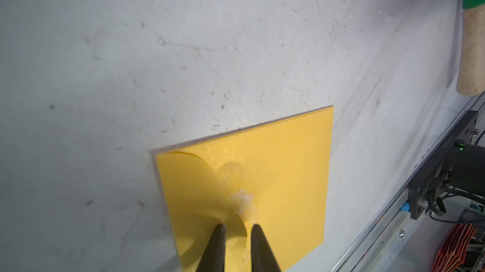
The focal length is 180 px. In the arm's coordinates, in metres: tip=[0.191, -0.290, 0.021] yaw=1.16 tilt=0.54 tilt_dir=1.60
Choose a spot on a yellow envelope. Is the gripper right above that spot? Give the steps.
Yellow envelope: pixel (279, 169)
Spot straight below the gripper: (236, 228)
Gap right in the picture ≈ 0.031 m
Gap up in the picture ≈ 0.027 m
Picture right, in the arm's axes = (cos(yaw), sin(yaw)) = (cos(1.16), sin(1.16)) = (0.399, 0.917)
Picture up, in the arm's axes = (-sin(yaw), cos(yaw)) = (-0.917, 0.399)
Move = gap right * picture right + gap up * picture up = 0.031 * (0.399, 0.917) + 0.027 * (-0.917, 0.399) = (-0.012, 0.039) m
Target = tip + move = (0.191, -0.290) + (-0.012, 0.039) = (0.179, -0.251) m
Distance to move = sqrt((-0.012)^2 + 0.039^2) = 0.041 m
Lined up (within 0.02 m)? 0.041 >= 0.02, so no
